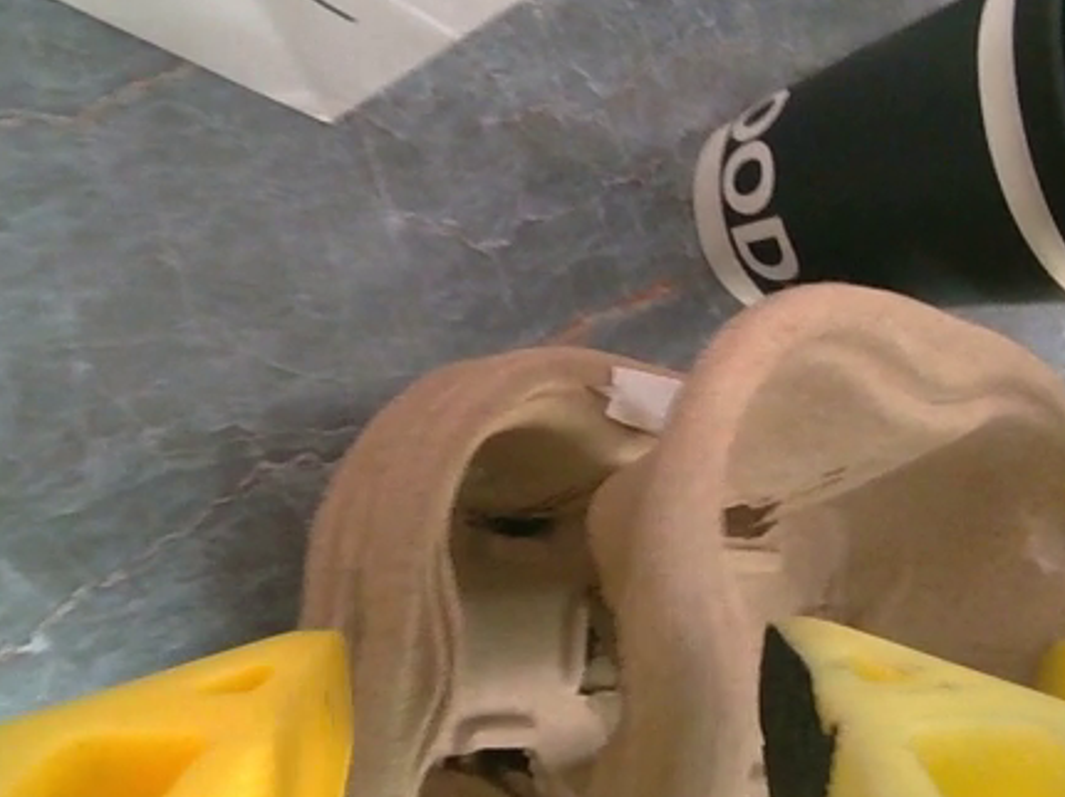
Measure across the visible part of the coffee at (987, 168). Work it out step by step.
Real size ~ 7.2 cm
Endpoints: (907, 28), (1062, 299)
Size in the image = sqrt((1062 - 907)**2 + (299 - 28)**2) = 312 px
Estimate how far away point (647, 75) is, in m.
0.279
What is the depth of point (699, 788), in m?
0.094
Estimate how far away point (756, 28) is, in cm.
31.4
